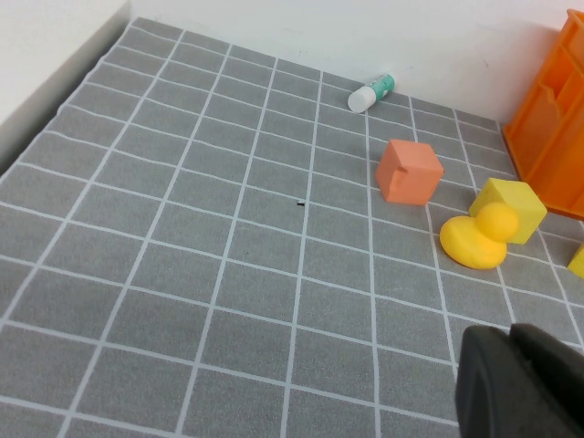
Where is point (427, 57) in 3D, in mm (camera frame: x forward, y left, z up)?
(590, -147, 181)

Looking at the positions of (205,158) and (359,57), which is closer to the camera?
(205,158)

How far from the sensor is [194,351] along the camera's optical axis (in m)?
0.300

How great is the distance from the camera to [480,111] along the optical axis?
2.035 feet

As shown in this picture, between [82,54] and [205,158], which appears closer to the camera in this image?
[205,158]

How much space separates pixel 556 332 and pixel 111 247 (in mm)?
301

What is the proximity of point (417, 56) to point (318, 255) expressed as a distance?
0.313 m

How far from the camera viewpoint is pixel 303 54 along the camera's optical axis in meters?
0.606

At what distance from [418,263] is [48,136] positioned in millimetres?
287

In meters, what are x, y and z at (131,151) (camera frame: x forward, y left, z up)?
(0.421, 0.119, 0.057)

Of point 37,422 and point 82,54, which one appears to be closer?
point 37,422

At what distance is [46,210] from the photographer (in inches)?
13.90

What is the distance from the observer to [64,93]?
0.477 metres

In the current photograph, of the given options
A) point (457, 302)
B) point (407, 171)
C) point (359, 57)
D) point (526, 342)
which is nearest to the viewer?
point (526, 342)

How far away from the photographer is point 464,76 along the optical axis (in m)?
0.597

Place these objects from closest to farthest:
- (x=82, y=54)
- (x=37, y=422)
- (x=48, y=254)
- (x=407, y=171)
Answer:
(x=37, y=422)
(x=48, y=254)
(x=407, y=171)
(x=82, y=54)

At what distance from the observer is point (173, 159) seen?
1.399 feet

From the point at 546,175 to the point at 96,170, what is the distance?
0.374 metres

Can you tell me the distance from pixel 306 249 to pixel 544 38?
36.8cm

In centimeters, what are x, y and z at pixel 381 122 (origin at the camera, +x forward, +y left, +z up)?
(55.6, -9.4, 10.5)

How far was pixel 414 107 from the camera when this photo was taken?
0.602 m

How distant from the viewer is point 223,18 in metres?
0.593

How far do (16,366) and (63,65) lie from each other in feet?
0.984
